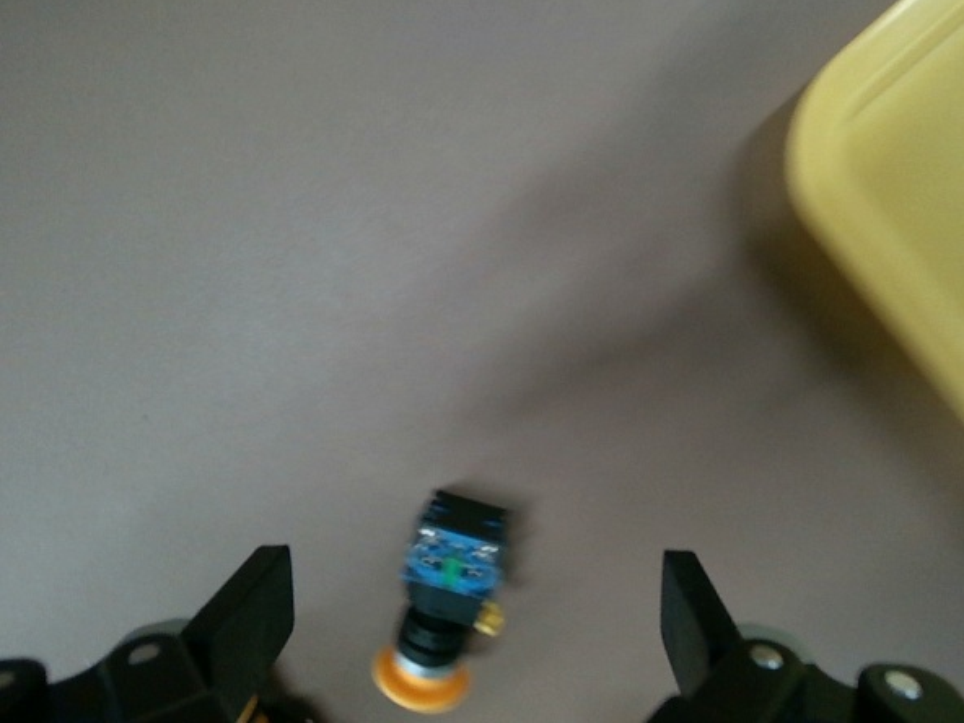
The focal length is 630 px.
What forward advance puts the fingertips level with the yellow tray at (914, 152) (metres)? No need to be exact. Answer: 0.07
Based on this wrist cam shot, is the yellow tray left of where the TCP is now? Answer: No
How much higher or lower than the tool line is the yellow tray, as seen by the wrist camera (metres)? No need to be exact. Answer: up by 0.12
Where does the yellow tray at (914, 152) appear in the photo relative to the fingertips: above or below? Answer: Above
